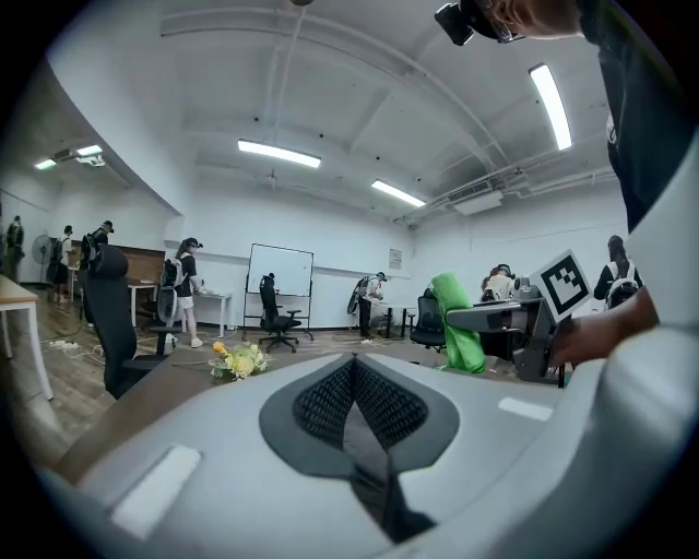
Compared with the spot at pixel <488, 192>, is the spot at <466, 349> farther from the camera? Reply YES or NO.
NO

Does the spot at pixel <347, 341> or the spot at pixel <447, 296> sit farther from the camera?
The spot at pixel <347, 341>, I'd say.

Quick one: the spot at pixel <417, 337> nearer the lens than the spot at pixel <218, 325>? Reply YES or NO.
YES

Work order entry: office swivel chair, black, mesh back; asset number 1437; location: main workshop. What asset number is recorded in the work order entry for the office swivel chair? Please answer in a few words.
Asset number 1437

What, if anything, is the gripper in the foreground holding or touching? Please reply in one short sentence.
The gripper does not appear to be holding anything.

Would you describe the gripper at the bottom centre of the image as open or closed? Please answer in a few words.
Partly open, with tips together

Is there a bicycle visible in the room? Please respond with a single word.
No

